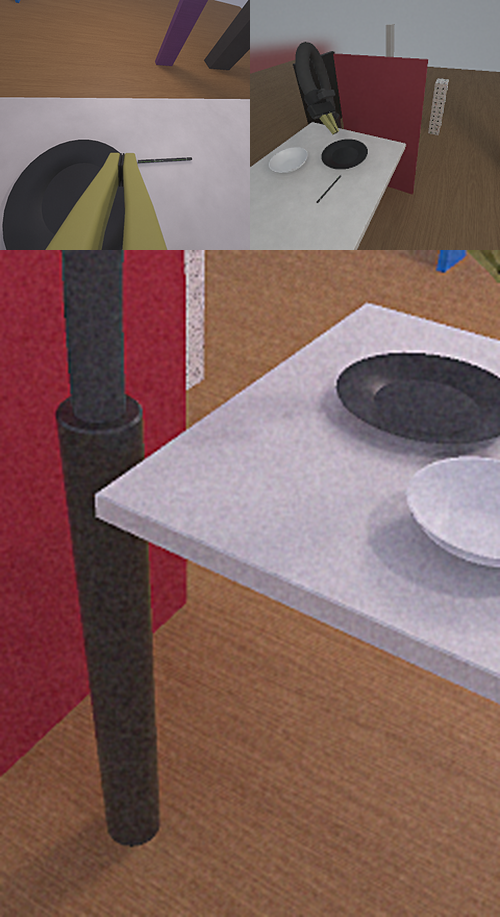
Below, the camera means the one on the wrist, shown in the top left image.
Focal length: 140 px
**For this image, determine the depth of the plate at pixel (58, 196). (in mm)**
243 mm or so.

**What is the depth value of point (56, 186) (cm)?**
About 25.0 cm from the camera.

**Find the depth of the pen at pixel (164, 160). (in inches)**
12.0 in.

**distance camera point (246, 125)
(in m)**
Its depth is about 0.416 m.

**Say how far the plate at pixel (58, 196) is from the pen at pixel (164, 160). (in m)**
It's about 0.217 m.

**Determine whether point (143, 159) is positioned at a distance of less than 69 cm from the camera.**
yes

